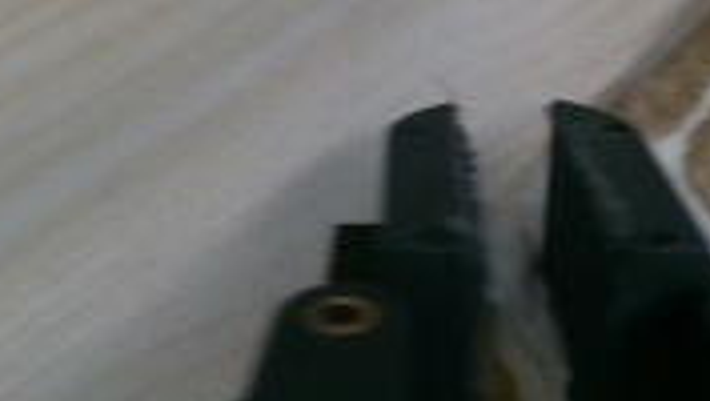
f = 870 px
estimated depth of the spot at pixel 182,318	0.111 m
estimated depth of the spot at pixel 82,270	0.113 m
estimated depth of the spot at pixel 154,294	0.112 m
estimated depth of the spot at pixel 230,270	0.113 m
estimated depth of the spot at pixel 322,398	0.063 m
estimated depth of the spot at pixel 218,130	0.119 m
